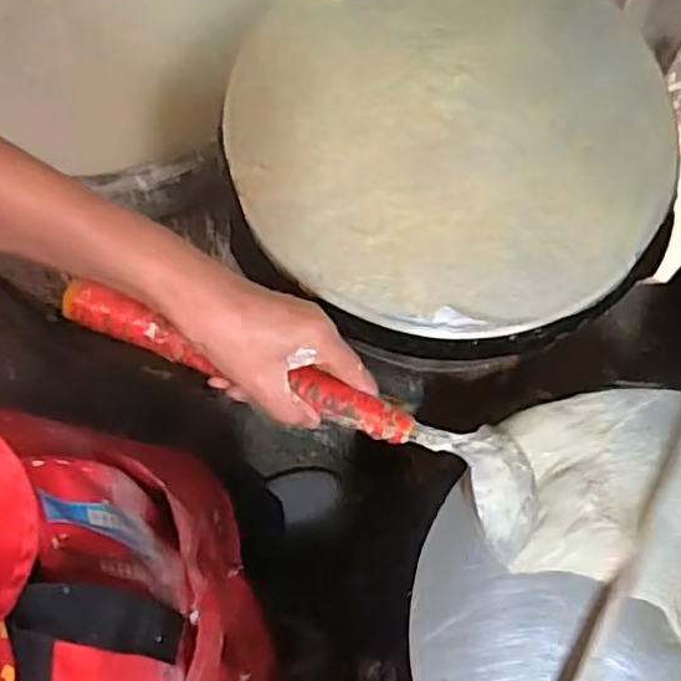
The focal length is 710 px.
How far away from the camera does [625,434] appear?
56.0 cm

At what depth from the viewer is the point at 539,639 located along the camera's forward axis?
0.491m

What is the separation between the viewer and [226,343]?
43.6 centimetres

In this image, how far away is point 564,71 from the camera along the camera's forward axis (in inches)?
25.75

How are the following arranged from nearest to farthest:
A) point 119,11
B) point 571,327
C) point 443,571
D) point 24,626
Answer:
1. point 24,626
2. point 443,571
3. point 571,327
4. point 119,11

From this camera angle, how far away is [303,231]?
0.622 m

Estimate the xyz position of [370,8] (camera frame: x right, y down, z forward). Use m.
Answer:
(0.033, -0.293, 0.699)

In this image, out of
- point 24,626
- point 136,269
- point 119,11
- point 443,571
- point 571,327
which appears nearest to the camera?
point 24,626

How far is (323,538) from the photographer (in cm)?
137.8

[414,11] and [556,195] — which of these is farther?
[414,11]

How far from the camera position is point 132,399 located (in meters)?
1.472

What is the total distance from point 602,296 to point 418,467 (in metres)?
0.879

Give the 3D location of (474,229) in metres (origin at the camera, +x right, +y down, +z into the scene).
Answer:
(0.115, -0.090, 0.608)

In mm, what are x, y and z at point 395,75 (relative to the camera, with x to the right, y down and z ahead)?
(52, -223, 656)

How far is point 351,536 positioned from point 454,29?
0.971m

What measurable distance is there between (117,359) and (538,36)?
106.8 centimetres

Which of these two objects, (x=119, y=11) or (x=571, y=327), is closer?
(x=571, y=327)

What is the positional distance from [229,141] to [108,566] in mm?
372

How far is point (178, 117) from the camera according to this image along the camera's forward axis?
1.012 metres

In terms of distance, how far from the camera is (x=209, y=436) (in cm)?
147.9

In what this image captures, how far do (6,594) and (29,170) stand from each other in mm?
220

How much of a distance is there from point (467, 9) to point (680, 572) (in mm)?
519

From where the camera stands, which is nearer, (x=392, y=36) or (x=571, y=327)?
(x=571, y=327)
